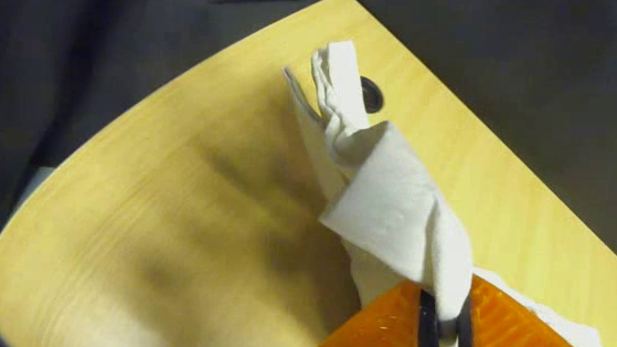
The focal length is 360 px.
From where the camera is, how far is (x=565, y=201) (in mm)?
574

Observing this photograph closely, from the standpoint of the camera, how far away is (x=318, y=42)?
494 millimetres

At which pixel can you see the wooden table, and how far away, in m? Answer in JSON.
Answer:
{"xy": [182, 242], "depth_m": 0.317}

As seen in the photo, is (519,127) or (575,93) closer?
(575,93)

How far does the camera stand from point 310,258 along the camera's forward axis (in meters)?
0.359

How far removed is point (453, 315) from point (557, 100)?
1.623 feet

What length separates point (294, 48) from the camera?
47.1cm

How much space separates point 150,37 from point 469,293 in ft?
2.158

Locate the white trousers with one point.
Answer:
(392,209)

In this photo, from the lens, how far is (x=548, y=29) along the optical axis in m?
0.357

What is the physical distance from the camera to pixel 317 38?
496 millimetres

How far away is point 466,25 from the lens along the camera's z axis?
449mm

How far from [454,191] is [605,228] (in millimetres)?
417

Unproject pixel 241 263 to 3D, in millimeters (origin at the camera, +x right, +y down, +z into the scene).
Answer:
(-70, 97, 331)

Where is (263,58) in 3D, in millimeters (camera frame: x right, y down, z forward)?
(-68, -165, 444)

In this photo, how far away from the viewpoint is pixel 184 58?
0.590 meters

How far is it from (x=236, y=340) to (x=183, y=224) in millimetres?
127

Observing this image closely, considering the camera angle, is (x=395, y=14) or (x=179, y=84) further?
(x=395, y=14)

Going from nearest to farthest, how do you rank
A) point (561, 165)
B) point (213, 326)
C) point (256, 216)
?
point (213, 326) < point (256, 216) < point (561, 165)
